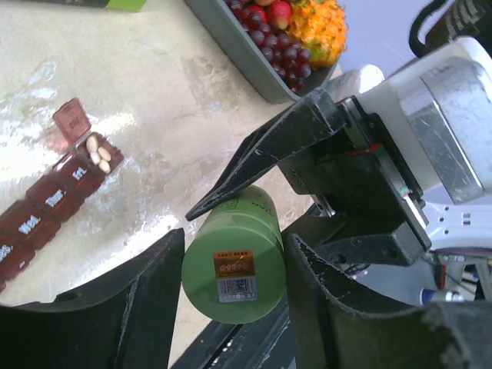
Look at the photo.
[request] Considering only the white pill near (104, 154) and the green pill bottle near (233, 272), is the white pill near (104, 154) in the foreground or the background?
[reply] the background
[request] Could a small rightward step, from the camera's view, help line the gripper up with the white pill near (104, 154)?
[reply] no
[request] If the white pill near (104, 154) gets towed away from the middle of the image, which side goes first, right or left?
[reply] left
